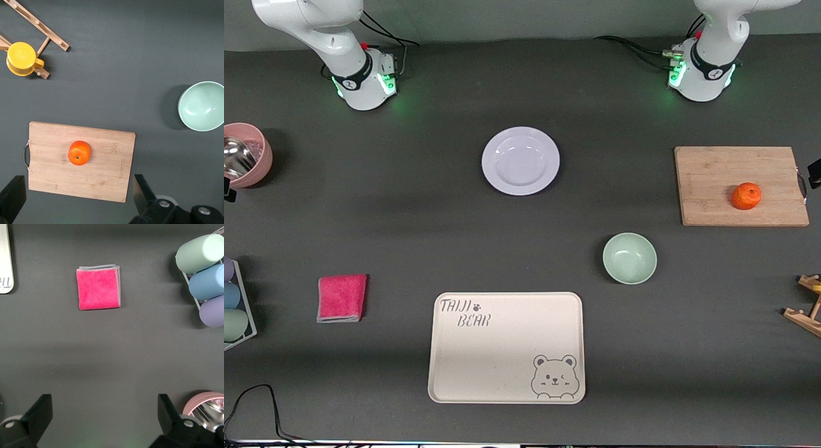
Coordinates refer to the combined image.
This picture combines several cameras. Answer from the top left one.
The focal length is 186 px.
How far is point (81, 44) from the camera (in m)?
0.536
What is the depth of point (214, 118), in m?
0.515
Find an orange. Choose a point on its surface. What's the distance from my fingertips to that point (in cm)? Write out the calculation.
Where the fingertips would meet: at (80, 187), depth: about 16.4 cm
Orange: at (79, 152), depth: about 52.9 cm
Ahead = object depth - fingertip depth = 52.9 - 16.4 = 36.5 cm
Right of the fingertips: about -2.4 cm
Down from the fingertips: about 3.9 cm
Distance = sqrt(ahead^2 + right^2 + down^2) = sqrt(36.5^2 + (-2.4)^2 + 3.9^2) = 36.8 cm
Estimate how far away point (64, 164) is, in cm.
60.1
